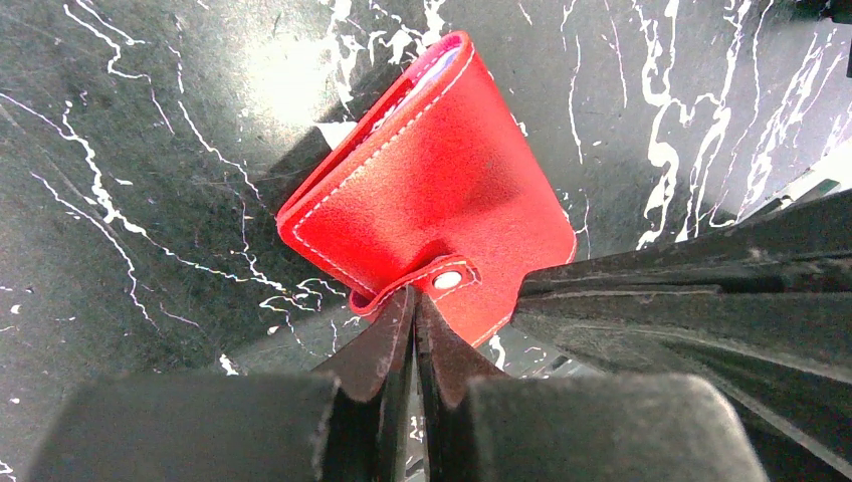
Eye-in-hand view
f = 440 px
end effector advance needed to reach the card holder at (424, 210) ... 0.4 inches
